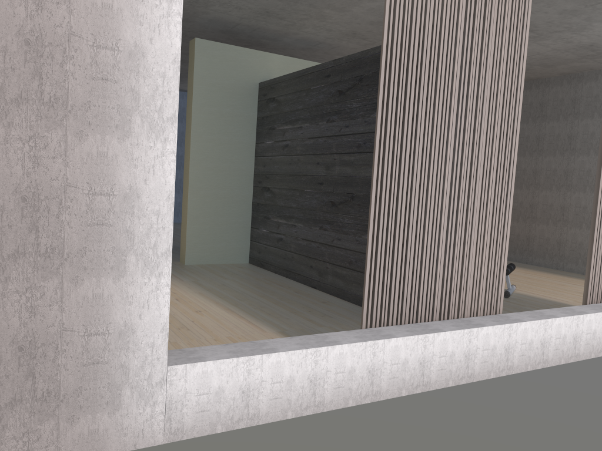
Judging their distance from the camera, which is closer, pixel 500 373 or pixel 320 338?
pixel 320 338

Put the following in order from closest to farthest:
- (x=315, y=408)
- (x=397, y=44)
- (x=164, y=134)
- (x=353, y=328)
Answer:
(x=164, y=134) < (x=315, y=408) < (x=397, y=44) < (x=353, y=328)

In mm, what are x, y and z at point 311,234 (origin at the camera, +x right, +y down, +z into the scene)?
(100, 83, 5068)

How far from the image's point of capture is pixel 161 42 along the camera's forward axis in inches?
73.6

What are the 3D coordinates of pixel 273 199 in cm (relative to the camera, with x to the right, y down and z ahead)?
(-31, -28, 577)

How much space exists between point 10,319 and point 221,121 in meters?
4.49

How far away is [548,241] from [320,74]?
4604 millimetres

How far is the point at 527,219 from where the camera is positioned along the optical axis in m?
7.87

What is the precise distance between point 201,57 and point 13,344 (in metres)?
4.61

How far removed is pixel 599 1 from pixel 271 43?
3.69 meters

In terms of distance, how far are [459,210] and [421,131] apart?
534 millimetres

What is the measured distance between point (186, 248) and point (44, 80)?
4278 mm

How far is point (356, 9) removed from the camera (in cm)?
522

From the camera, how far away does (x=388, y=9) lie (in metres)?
2.62

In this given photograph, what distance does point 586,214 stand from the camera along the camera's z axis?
7091 mm

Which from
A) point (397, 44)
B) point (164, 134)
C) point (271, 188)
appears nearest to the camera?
point (164, 134)

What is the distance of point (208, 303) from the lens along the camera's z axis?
164 inches

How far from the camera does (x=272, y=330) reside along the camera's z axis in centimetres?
351

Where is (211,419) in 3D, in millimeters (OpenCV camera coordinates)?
(-366, 793, 2127)

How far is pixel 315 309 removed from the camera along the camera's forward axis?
417 cm

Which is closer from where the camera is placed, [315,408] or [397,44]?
[315,408]

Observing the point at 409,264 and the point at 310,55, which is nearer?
the point at 409,264

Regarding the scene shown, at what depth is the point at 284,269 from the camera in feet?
18.1
